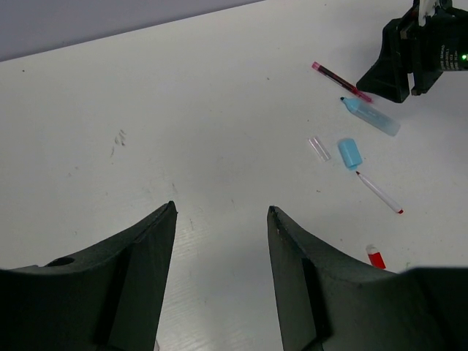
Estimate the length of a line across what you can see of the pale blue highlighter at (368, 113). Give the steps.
Actual size ≈ 10.2 cm
Opposite edges: (341, 97), (397, 131)
Size in the image = sqrt((397 - 341)^2 + (131 - 97)^2) = 66 px
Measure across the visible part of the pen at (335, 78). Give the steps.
Actual size ≈ 11.3 cm
Opposite edges: (313, 64), (371, 101)
Size in the image = sqrt((371 - 313)^2 + (101 - 64)^2) = 69 px
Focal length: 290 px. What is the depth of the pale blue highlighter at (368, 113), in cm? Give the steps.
Depth = focal length * actual size / size in the image = 290 * 10.2 / 66 = 44.8 cm
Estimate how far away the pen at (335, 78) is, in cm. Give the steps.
Depth = focal length * actual size / size in the image = 290 * 11.3 / 69 = 47.5 cm
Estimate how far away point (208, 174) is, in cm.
41.2
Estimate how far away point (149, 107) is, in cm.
42.9
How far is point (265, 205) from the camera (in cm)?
40.9
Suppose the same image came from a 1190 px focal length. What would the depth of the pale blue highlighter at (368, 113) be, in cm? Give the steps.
Depth = focal length * actual size / size in the image = 1190 * 10.2 / 66 = 183.9 cm
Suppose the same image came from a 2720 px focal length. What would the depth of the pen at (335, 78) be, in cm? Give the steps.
Depth = focal length * actual size / size in the image = 2720 * 11.3 / 69 = 445.4 cm
